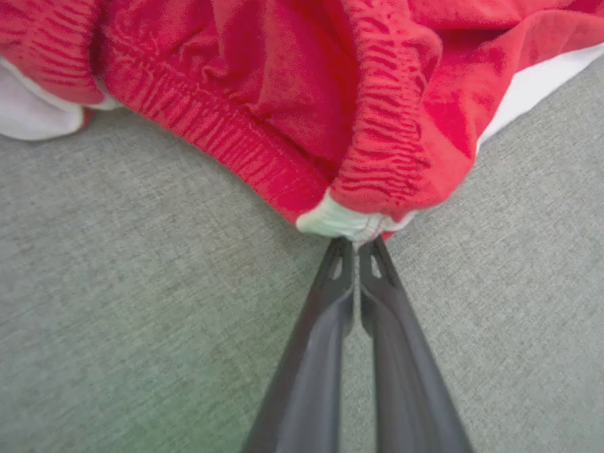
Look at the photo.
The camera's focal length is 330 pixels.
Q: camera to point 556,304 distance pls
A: Its depth is about 136 mm.
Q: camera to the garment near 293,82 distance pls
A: Its depth is about 117 mm.
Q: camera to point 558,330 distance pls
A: Its depth is about 134 mm.
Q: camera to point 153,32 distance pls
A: Its depth is about 120 mm.
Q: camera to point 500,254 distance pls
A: Its depth is about 134 mm.
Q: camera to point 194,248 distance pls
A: Its depth is about 111 mm.
